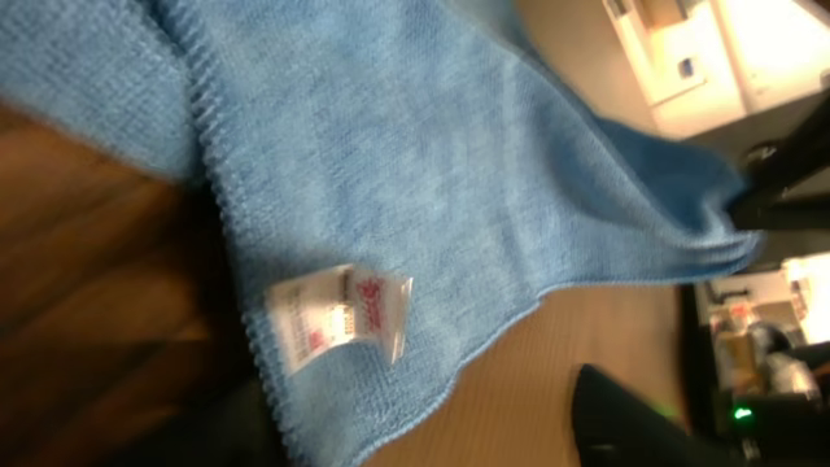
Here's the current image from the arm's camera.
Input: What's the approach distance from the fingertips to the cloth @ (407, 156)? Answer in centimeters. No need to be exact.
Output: 8
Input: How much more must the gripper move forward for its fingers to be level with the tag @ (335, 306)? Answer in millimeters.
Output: 19
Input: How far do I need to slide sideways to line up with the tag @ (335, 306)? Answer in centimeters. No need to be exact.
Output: left by 2
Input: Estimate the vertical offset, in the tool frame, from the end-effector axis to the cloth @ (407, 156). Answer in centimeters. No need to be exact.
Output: up by 3
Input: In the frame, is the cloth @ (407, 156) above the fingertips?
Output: yes
